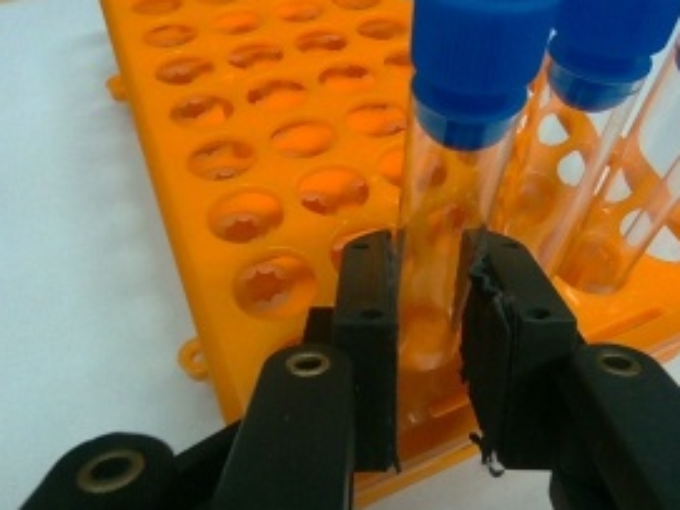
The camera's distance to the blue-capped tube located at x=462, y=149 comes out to 2.3 inches.
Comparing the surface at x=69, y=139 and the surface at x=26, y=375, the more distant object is the surface at x=69, y=139.
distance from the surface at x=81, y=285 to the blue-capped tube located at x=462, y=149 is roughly 6.3 inches
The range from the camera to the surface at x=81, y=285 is 7.2 inches.
